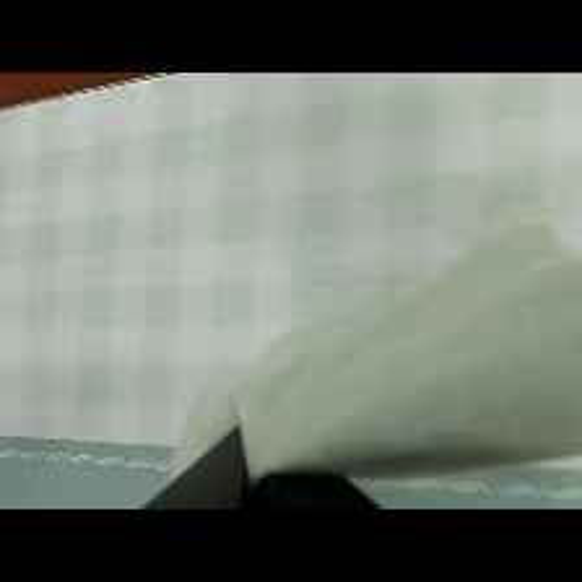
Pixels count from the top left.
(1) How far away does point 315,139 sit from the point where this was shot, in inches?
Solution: 20.5
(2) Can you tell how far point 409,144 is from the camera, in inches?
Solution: 19.3
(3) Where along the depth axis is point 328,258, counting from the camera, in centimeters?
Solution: 51.2
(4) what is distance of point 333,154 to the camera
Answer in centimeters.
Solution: 51.4
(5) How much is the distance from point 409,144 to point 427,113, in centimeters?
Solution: 2.7
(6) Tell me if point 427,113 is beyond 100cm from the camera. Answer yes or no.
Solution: no
